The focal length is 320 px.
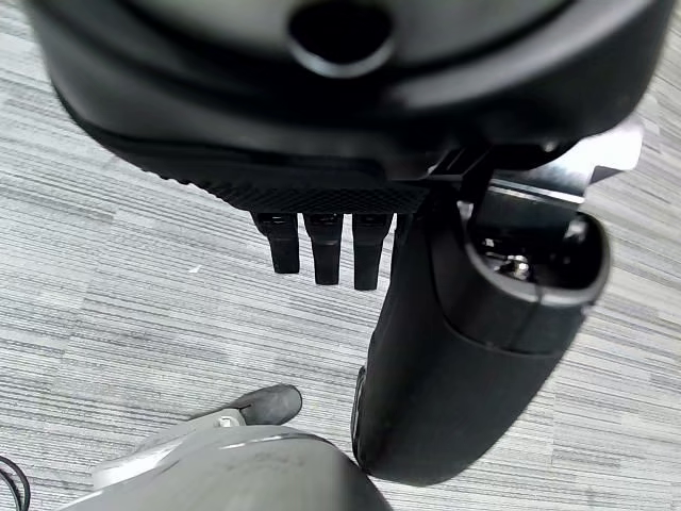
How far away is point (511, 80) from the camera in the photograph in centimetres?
4.3

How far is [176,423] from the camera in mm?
509

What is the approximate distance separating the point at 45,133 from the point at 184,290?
1.059ft

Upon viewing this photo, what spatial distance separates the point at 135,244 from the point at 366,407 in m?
0.56

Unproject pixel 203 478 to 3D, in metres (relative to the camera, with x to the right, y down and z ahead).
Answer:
(-0.063, 0.087, 0.134)

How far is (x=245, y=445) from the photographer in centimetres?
16.4

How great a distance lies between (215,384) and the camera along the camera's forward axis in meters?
0.53

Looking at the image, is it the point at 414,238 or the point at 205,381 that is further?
the point at 205,381

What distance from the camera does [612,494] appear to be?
0.73 metres

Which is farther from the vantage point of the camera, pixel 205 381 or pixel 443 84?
pixel 205 381

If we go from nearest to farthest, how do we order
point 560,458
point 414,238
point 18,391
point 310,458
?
point 414,238 → point 310,458 → point 18,391 → point 560,458

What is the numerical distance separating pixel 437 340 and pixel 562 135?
0.130ft

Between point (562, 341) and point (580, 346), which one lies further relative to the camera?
point (580, 346)

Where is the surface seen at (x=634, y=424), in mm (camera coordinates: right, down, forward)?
(684, 382, 784)

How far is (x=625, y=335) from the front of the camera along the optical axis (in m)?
0.81

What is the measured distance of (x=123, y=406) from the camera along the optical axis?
494 millimetres

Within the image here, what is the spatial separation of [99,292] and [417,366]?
1.957ft

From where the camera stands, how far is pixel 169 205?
1.765 feet

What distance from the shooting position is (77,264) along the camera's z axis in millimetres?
495

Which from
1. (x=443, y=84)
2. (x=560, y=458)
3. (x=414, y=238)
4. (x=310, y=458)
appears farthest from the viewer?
(x=560, y=458)

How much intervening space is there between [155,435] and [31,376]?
20.1 centimetres

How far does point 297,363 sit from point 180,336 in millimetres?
194

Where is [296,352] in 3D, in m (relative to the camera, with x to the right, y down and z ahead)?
(-0.104, 0.148, 0.564)
